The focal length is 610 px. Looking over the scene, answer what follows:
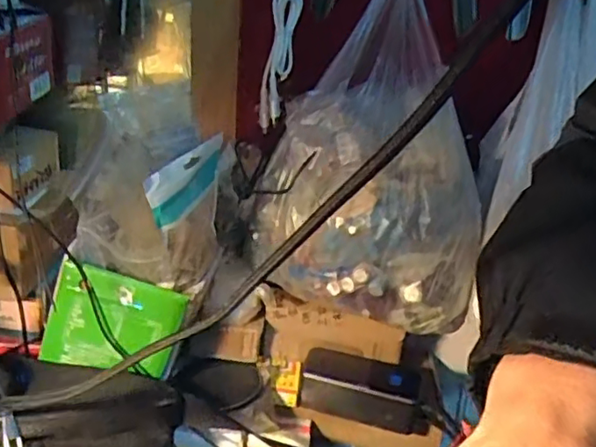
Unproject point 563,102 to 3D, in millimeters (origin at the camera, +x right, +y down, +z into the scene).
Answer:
(243, -111, 570)

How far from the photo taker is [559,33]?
22.79 inches

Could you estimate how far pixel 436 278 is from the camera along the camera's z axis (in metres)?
0.572

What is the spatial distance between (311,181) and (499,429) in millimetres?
366

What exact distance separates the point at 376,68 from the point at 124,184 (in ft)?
0.860

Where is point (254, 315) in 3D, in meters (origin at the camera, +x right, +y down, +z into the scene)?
(-0.050, 0.105, 0.703)

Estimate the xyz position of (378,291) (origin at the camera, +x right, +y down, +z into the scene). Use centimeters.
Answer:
(7.4, 6.3, 57.5)

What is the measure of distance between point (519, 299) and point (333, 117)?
0.329m

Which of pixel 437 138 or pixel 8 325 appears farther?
pixel 8 325

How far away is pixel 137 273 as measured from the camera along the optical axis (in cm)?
57.7

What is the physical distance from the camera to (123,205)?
53.0 cm

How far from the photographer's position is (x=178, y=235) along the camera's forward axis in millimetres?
547

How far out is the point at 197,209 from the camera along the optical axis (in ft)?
1.867

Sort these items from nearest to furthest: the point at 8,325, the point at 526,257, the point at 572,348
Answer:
the point at 572,348 < the point at 526,257 < the point at 8,325

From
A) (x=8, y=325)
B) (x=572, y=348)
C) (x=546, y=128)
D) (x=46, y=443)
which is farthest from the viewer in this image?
(x=8, y=325)

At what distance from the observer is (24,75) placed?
0.654 m

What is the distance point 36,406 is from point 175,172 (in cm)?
23.2

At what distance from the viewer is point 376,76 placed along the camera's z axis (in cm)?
58.5

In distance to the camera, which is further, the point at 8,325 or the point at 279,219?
the point at 8,325

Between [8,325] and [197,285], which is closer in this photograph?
[197,285]

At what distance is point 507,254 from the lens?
308 millimetres

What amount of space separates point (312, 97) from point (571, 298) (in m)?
0.361

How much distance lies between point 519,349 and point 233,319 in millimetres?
460
